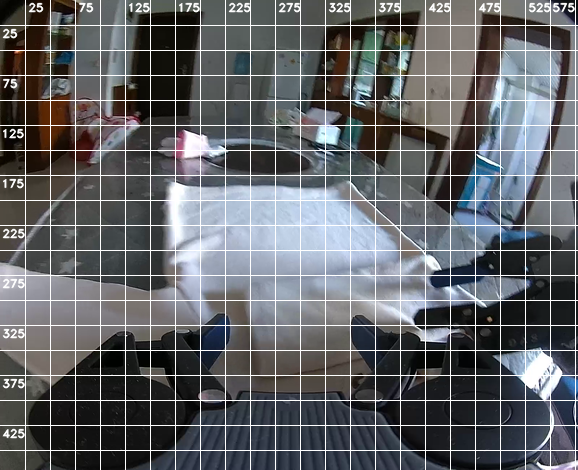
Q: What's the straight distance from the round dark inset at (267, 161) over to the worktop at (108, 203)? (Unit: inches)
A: 13.0 inches.
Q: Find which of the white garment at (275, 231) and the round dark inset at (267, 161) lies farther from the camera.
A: The round dark inset.
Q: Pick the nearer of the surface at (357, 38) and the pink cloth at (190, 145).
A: The pink cloth at (190, 145).
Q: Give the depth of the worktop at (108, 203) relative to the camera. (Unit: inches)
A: 11.7 inches.
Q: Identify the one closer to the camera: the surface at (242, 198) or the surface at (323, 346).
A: The surface at (323, 346).
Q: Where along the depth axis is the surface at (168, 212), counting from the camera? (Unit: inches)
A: 10.8 inches.
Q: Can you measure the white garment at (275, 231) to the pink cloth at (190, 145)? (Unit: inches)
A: 12.0 inches.
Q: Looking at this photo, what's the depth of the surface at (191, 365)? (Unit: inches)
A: 2.8 inches.
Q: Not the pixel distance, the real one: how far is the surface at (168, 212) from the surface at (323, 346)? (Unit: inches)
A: 8.5 inches.
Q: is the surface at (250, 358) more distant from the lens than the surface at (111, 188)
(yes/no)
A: No.
